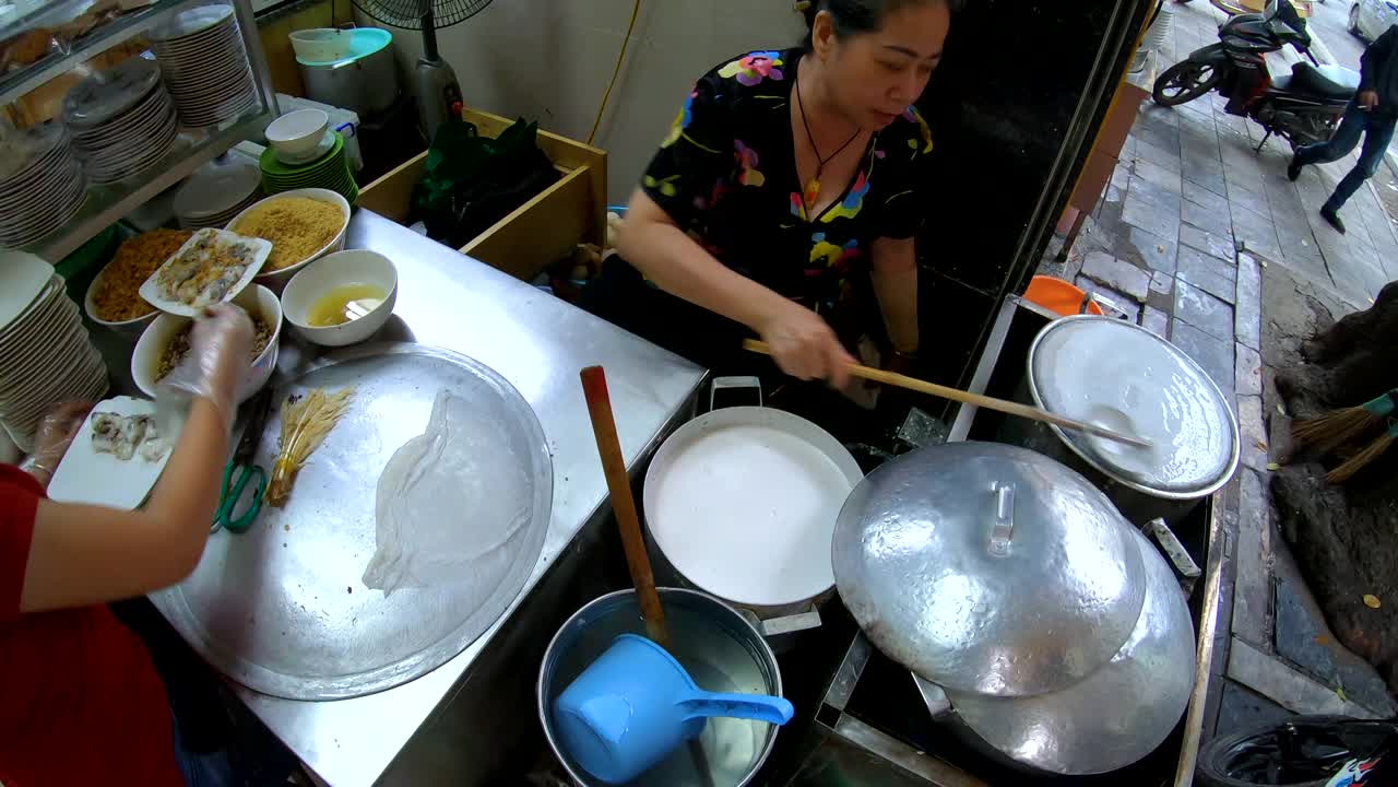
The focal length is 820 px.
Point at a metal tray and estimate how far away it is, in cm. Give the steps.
Location: (328, 539)
Opposite edges: (240, 682), (493, 372)
Span in the image = √((493 - 240)² + (682 - 372)²) = 400 px
Real span ≈ 46.8 cm
Depth = focal length × real span / span in the image = 820 × 46.8 / 400 = 95.9 cm
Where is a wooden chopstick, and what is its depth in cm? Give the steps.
Location: (967, 398)
Opposite edges: (743, 342), (1148, 443)
Span in the image = √((1148 - 743)² + (443 - 342)²) = 417 px
Real span ≈ 52.2 cm
Depth = focal length × real span / span in the image = 820 × 52.2 / 417 = 102.6 cm
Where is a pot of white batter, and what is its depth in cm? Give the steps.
Location: (749, 509)
Opposite edges: (717, 382), (789, 631)
Span in the image = √((789 - 717)² + (631 - 382)²) = 259 px
Real span ≈ 34.9 cm
Depth = focal length × real span / span in the image = 820 × 34.9 / 259 = 110.5 cm
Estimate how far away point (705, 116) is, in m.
1.224
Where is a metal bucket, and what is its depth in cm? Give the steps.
Location: (698, 653)
Opposite edges: (555, 636), (777, 728)
Span in the image = √((777 - 555)² + (728 - 636)²) = 240 px
Real span ≈ 29.8 cm
Depth = focal length × real span / span in the image = 820 × 29.8 / 240 = 101.8 cm
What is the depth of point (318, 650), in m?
0.902
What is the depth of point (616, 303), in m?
1.538
